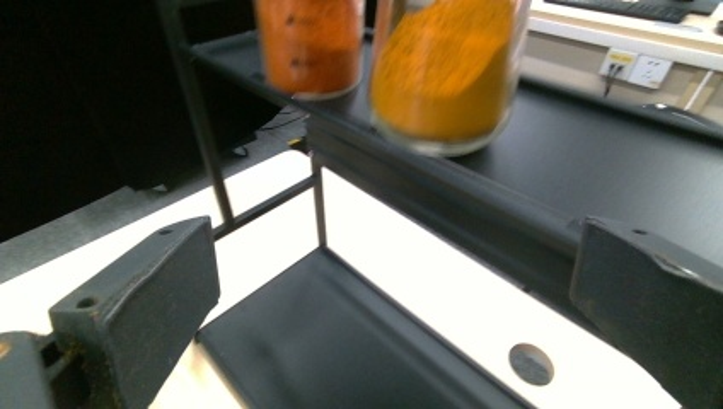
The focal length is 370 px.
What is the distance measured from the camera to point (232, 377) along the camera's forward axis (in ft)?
1.205

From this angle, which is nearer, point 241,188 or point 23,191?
point 241,188

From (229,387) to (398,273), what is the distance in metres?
0.230

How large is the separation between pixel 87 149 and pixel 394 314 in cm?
127.6

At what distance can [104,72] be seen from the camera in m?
1.114

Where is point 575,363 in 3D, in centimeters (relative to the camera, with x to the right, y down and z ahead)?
(22.8, 16.7, 38.8)

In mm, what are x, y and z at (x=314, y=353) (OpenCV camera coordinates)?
(-48, 156, 389)

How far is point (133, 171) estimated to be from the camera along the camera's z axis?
1372 mm

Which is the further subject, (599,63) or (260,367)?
(599,63)

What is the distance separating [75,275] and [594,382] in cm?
63.1

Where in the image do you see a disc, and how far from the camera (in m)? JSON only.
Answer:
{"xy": [532, 363], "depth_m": 0.388}

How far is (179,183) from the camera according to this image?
1610 mm

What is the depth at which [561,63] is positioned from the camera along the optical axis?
1378 millimetres

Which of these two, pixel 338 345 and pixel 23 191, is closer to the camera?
pixel 338 345

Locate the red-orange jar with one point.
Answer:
(309, 43)

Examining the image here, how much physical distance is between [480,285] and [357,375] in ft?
0.631

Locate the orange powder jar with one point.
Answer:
(447, 69)

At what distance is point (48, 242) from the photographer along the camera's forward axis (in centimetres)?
133.7

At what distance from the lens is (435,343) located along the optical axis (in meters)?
0.398

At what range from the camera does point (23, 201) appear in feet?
3.856
